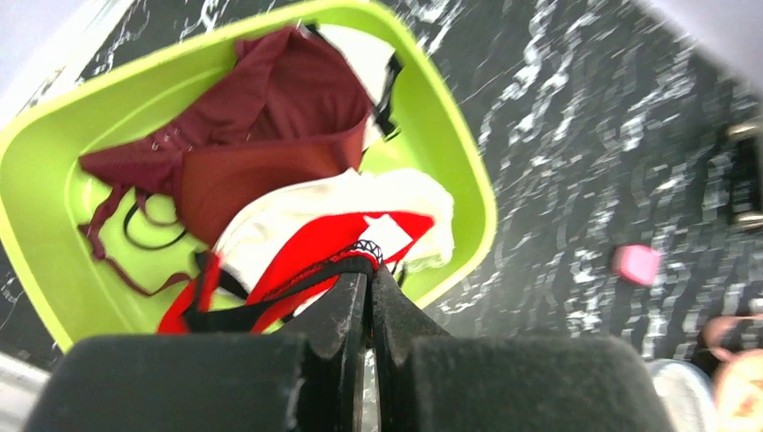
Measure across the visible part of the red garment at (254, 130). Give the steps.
Physical span ≈ 26.5 cm
Endpoints: (85, 235), (352, 71)
Span in the image = √((352 − 85)² + (235 − 71)²) = 313 px
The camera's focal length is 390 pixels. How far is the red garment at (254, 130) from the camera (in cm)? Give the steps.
Depth = focal length × physical span ÷ span in the image = 390 × 26.5 ÷ 313 = 33.0 cm
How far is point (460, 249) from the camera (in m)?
0.37
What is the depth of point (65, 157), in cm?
31.5
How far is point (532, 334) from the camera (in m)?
0.45
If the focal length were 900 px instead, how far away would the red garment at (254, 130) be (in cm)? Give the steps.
Depth = focal length × physical span ÷ span in the image = 900 × 26.5 ÷ 313 = 76.2 cm
